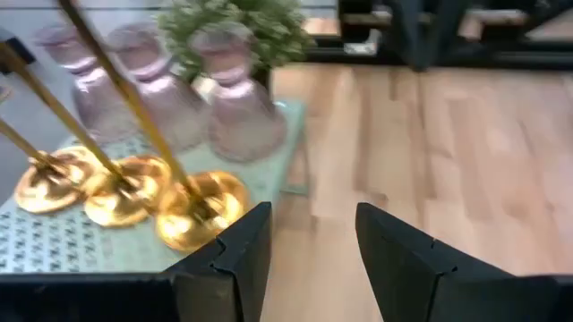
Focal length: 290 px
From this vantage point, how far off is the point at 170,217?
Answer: 20.1 cm
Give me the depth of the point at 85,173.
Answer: 23.8 cm
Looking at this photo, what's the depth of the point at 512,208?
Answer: 32.7 cm
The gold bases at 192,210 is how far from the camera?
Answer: 19.7 cm
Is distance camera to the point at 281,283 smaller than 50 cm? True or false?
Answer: true
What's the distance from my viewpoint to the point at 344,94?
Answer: 48.9 cm
